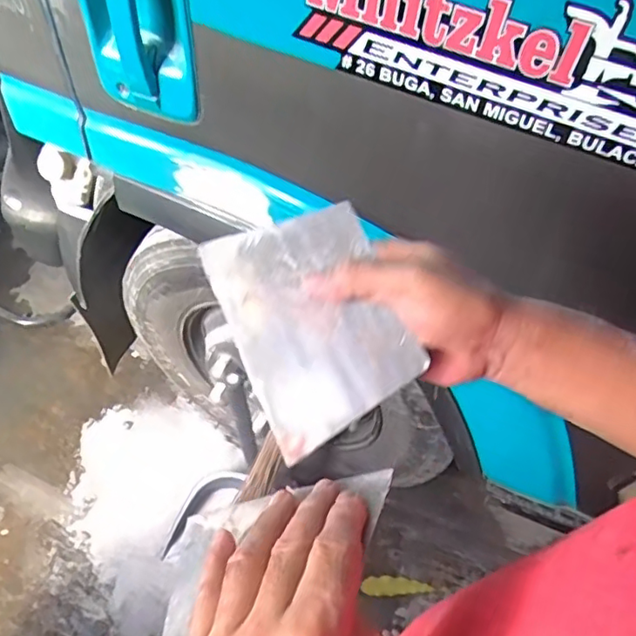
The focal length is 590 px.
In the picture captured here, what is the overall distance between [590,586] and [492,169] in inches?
15.86

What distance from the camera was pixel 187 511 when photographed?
57.21 inches

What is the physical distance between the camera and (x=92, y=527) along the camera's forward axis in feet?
4.848

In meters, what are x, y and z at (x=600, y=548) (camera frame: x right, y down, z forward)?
(0.137, 0.112, 0.286)

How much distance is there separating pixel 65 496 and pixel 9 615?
28.9 cm

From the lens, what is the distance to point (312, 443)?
0.337 metres

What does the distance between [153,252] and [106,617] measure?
2.779 feet

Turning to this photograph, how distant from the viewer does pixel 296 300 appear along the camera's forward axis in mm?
360

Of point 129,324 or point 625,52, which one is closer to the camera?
point 625,52

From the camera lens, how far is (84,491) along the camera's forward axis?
154.2cm

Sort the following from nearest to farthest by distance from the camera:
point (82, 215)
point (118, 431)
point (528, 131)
point (528, 131) < point (82, 215) < point (118, 431)

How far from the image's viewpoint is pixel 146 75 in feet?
2.260

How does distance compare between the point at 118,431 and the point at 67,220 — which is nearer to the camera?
the point at 67,220

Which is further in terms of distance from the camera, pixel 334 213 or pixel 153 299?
pixel 153 299

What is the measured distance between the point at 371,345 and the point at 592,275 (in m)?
0.386

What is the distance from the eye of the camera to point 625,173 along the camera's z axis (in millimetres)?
512

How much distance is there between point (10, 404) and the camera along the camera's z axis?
1.742m

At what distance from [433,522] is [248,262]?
4.214 feet

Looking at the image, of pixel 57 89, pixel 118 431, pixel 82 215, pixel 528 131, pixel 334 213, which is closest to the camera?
pixel 334 213

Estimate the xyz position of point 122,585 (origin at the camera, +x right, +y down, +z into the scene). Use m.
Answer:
(-0.459, 0.626, 1.385)

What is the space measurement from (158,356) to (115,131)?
30.24 inches

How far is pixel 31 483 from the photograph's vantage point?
1.559 metres

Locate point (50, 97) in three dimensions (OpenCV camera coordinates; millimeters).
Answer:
(-383, -316, 845)
